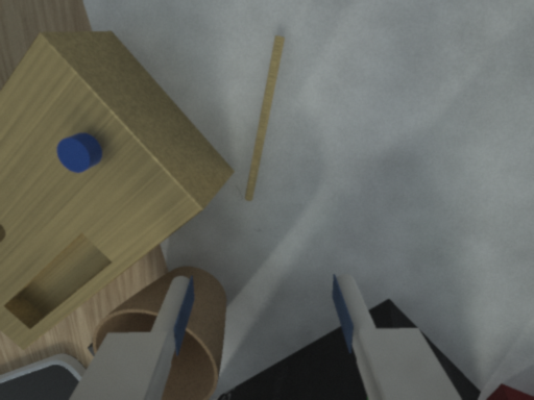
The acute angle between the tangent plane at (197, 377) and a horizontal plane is 78°.
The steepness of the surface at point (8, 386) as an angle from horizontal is 1°.
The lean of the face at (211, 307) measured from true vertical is 14°.
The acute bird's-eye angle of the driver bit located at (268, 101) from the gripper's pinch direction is 78°.
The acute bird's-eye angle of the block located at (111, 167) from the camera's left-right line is 41°.
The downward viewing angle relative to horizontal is 63°.
